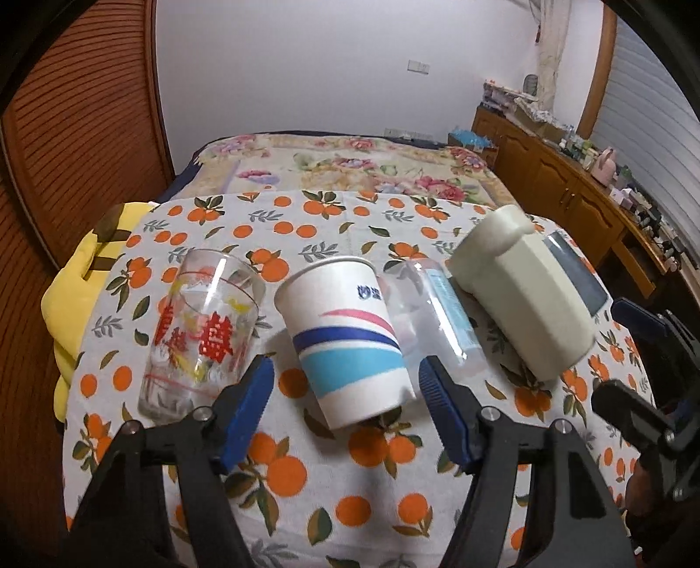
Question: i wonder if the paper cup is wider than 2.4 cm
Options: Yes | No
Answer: Yes

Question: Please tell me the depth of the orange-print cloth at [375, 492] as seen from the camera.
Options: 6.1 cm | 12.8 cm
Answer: 12.8 cm

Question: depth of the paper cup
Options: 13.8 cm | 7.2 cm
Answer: 13.8 cm

